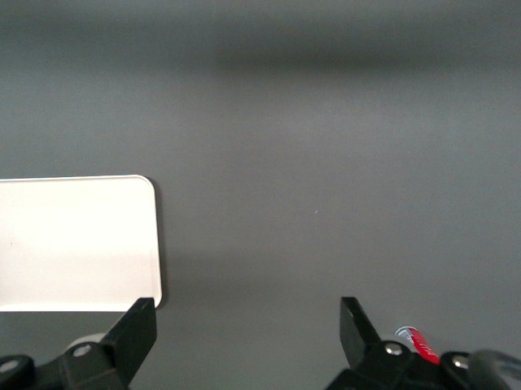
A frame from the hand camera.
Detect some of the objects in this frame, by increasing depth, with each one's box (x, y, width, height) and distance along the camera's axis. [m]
1. red soda can: [395, 327, 45, 37]; 0.576 m
2. white rectangular tray: [0, 176, 161, 135]; 0.608 m

